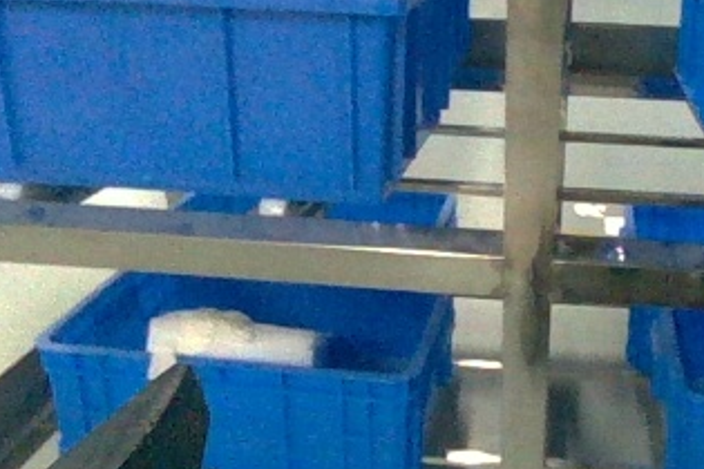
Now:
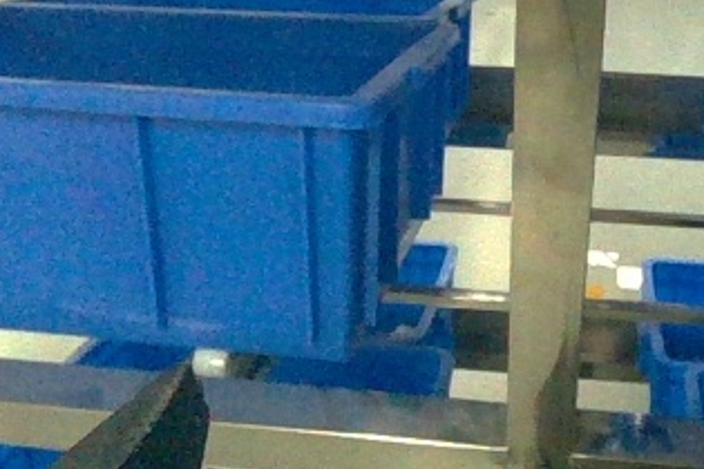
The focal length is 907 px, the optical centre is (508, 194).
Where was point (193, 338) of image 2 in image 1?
[259, 189]
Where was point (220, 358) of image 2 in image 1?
[280, 206]
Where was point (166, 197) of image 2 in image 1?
[242, 74]
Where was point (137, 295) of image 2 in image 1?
[218, 155]
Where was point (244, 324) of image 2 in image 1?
[301, 175]
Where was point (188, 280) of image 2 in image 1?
[257, 141]
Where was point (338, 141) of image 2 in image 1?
[375, 26]
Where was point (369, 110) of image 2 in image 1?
[399, 1]
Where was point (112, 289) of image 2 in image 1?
[197, 150]
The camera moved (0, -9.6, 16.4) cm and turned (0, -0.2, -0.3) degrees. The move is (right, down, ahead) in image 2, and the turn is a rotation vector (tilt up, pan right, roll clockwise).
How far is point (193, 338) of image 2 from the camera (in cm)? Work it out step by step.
Match in image 1: (259, 189)
Lens distortion: small
Corrected for the turn = (259, 189) rotated by (0, 0.2, 0.3) degrees = (262, 188)
Disparity in y = 188 − 338 = -150 px
Pixels from centre = 188 − 194 = -6 px
Depth = (focal length × move down − pixels from centre × move ahead) / disparity = (907 × (-9.6) − (-6) × 16.4) / (-150) = (-8707.2 − (-98.4)) / (-150) = -8608.8 / (-150) = 57.4 cm
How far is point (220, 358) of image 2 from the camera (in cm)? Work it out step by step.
Match in image 1: (280, 206)
Lens distortion: small
Corrected for the turn = (280, 206) rotated by (0, 0.2, 0.3) degrees = (283, 205)
Disparity in y = 205 − 358 = -153 px
Pixels from centre = 205 − 194 = 11 px
Depth = (focal length × move down − pixels from centre × move ahead) / disparity = (907 × (-9.6) − 11 × 16.4) / (-153) = (-8707.2 − 180.4) / (-153) = -8887.6 / (-153) = 58.1 cm
